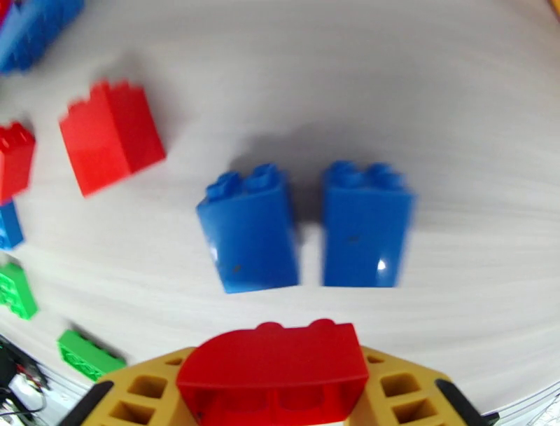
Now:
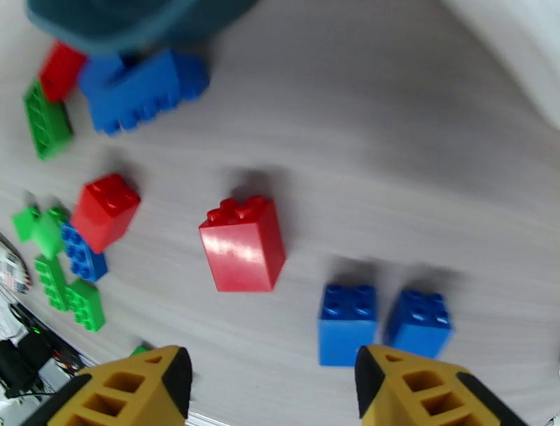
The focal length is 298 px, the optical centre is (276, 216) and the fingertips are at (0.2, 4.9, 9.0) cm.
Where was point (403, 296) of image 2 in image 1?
[326, 170]
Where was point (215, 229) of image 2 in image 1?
[70, 117]
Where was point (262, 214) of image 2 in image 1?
[117, 94]
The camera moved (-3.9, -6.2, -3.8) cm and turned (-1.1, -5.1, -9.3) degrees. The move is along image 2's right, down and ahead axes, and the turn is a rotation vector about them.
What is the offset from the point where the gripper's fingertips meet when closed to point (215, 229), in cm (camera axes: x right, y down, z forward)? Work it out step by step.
In image 1: (70, 117)
Lens distortion: too large to triangulate
Depth by eye ≈ 13.5 cm
Right of the camera = (x − centre x) × depth ÷ focal length = (215 − 276) × 13.5 ÷ 298 = -2.8 cm
Down from the camera = (y − centre y) × depth ÷ focal length = (229 − 216) × 13.5 ÷ 298 = 0.6 cm
From the fingertips = (right, down, depth) − fingertips = (-2.8, 0.6, 13.5) − (0.2, 4.9, 9.0) = (-3.0, -4.3, 4.5) cm
Between the fingers? no
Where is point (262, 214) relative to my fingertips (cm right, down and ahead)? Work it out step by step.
In image 1: (117, 94)
Lens distortion: too large to triangulate
Depth by eye ≈ 13.7 cm
Right of the camera = (x − centre x) × depth ÷ focal length = (262 − 276) × 13.7 ÷ 298 = -0.6 cm
Down from the camera = (y − centre y) × depth ÷ focal length = (214 − 216) × 13.7 ÷ 298 = -0.1 cm
From the fingertips = (right, down, depth) − fingertips = (-0.6, -0.1, 13.7) − (0.2, 4.9, 9.0) = (-0.8, -5.0, 4.7) cm
Between the fingers? no
